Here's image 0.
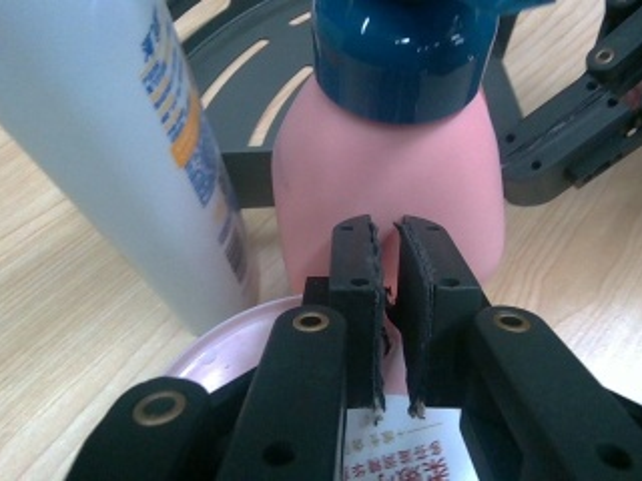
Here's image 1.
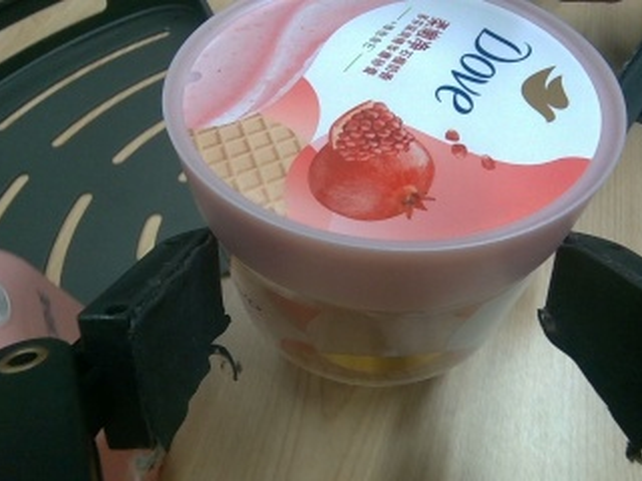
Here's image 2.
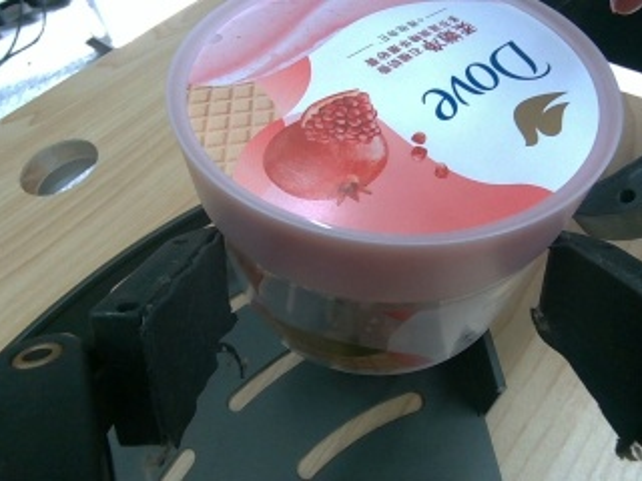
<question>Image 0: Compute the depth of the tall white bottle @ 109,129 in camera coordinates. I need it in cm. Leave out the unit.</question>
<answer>8.7</answer>
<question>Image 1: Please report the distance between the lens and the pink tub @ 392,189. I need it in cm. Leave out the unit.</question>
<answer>7.0</answer>
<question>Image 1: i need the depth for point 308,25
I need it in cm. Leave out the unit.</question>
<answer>9.2</answer>
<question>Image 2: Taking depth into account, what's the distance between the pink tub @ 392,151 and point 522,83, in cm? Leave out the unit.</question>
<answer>3.1</answer>
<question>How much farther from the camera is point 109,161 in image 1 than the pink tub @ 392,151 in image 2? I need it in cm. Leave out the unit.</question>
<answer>15.9</answer>
